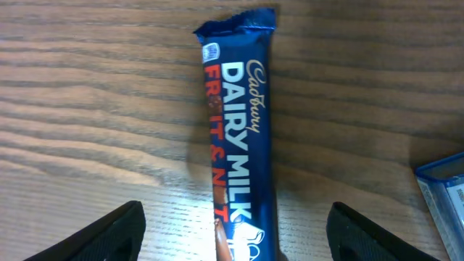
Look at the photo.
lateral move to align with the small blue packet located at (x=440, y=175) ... 3.6 inches right.
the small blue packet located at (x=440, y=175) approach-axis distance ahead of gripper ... 0.5 inches.
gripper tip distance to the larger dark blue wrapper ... 3.0 inches.
